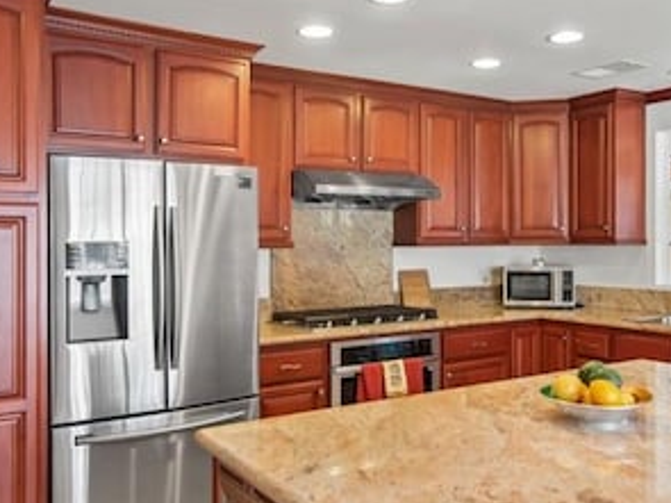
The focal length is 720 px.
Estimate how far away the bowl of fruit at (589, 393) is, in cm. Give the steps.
Opposite edges: (550, 378), (643, 409)
Real size ~ 25.8 cm
Size in the image = sqrt((643 - 550)**2 + (409 - 378)**2) = 98 px
Distance from the camera = focal length * real size / size in the image = 720 * 25.8 / 98 = 189.6 cm
